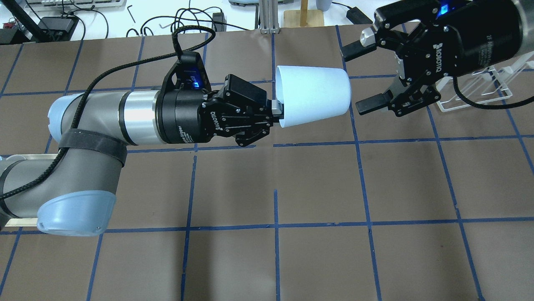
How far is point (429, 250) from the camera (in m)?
0.74
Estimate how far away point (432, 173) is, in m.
0.83
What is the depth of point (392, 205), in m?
0.80
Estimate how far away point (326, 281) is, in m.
0.72
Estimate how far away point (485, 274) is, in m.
0.72
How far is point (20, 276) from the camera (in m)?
0.77
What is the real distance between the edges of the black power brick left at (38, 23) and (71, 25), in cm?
11.9
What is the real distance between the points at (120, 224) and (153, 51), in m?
0.62
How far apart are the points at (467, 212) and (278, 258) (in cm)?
51.7
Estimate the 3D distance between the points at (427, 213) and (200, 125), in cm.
67.9
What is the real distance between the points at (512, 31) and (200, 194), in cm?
73.6
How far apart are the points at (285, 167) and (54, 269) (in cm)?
67.7
